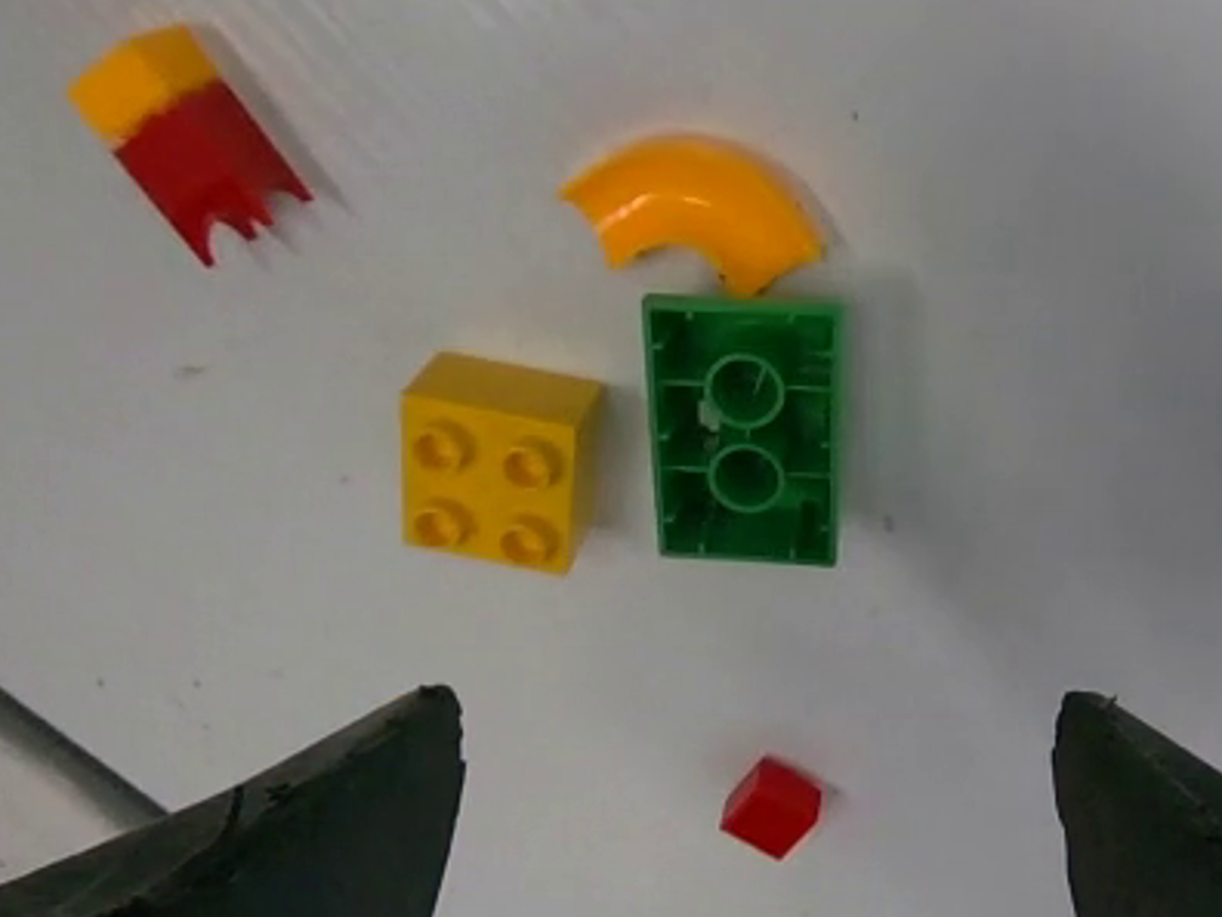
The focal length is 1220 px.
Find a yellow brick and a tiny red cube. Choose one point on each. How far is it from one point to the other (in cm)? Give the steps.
Yellow brick: pixel (501, 461), depth ≈ 21.1 cm
Tiny red cube: pixel (769, 807), depth ≈ 26.3 cm
Offset in the image plane ≈ 8.4 cm
Depth offset = 26.3 - 21.1 = 5.2 cm
Distance = √(offset in the image plane² + depth offset²) = √(8.4² + 5.2²) = 9.9 cm
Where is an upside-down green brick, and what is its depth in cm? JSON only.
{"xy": [748, 424], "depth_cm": 20.0}
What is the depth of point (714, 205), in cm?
19.7
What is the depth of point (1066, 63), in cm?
18.6
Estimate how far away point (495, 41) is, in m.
0.193
